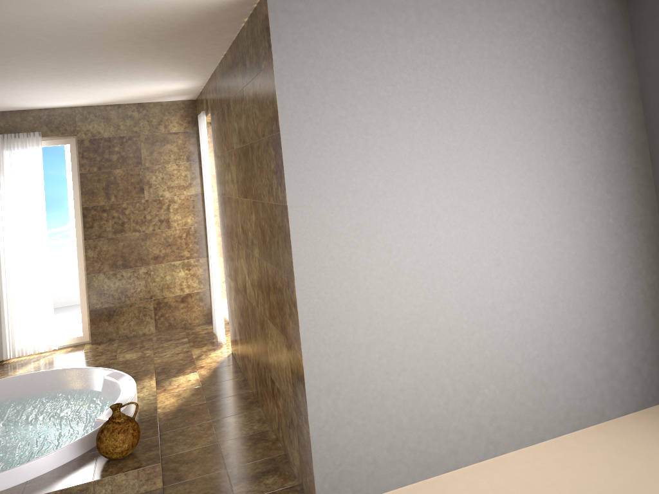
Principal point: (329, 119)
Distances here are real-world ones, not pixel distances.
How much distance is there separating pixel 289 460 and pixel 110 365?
226cm

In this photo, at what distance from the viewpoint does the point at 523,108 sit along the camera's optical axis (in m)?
3.19

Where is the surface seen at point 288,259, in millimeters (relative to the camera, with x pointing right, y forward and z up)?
(-202, 2747, -694)

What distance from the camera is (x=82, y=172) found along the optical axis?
19.4 feet

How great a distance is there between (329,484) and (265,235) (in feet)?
4.16

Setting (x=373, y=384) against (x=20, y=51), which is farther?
(x=20, y=51)

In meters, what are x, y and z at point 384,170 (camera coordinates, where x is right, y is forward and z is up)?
(0.28, 2.87, -0.26)

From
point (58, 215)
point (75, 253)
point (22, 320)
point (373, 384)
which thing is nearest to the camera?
point (373, 384)

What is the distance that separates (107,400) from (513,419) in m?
2.84

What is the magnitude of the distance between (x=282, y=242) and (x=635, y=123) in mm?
2299

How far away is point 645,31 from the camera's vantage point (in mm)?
3416

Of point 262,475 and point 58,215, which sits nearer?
point 262,475

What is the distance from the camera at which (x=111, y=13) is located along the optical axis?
2885mm

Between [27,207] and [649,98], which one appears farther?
[27,207]

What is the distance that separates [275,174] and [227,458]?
170 centimetres

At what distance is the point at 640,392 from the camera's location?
10.6 ft

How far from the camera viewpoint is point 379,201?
2.85 m

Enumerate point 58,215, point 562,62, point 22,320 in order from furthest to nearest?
point 58,215
point 22,320
point 562,62

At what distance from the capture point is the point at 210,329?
5871 mm

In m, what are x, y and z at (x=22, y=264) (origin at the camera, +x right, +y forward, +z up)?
(-3.12, 5.64, -1.48)

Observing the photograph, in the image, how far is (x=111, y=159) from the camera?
602 centimetres

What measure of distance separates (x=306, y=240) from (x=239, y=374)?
2.39m

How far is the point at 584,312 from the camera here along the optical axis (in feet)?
10.4
